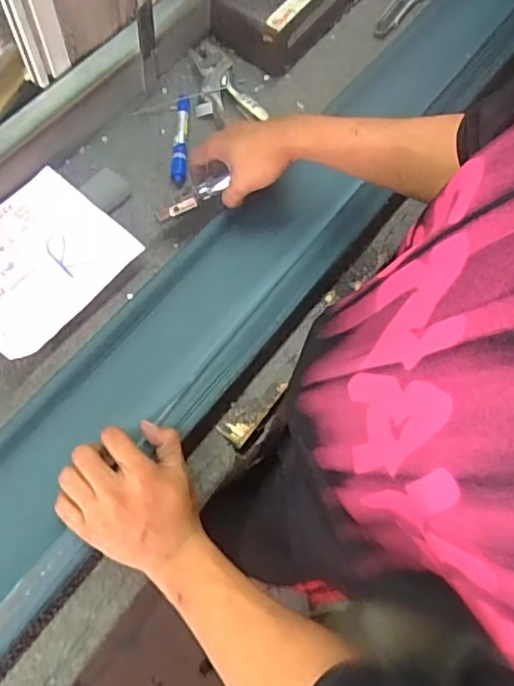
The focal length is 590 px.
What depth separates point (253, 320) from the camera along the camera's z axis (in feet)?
2.154

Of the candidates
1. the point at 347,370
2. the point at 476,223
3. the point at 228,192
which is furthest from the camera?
the point at 228,192

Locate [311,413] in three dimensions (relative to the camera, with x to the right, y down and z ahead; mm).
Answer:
(44, 55, 477)

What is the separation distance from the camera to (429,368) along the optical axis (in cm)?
31.6

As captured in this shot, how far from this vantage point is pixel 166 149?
30.25 inches

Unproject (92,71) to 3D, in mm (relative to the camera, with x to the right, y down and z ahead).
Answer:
(-206, -340, 719)

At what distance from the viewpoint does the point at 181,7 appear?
756 millimetres

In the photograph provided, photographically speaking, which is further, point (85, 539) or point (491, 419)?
point (85, 539)

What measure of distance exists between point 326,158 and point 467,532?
437 millimetres

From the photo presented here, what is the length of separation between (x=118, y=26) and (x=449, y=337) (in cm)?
64.1

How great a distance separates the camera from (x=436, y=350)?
319mm

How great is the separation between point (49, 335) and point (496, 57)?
2.297 ft

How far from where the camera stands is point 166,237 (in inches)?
27.70

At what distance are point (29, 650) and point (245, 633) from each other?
0.241 metres

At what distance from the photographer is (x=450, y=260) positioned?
32.8 centimetres

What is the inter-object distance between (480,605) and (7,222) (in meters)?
0.614

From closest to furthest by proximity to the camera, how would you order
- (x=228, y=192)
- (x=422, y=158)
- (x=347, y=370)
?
1. (x=347, y=370)
2. (x=422, y=158)
3. (x=228, y=192)

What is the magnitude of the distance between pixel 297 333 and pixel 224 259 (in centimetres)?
12.3

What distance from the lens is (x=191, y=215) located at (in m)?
0.709

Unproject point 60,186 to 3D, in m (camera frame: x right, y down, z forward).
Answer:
(-0.233, -0.187, 0.697)

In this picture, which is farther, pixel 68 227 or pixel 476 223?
pixel 68 227

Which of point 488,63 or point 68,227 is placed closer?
point 68,227

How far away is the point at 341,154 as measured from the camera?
58.8 cm
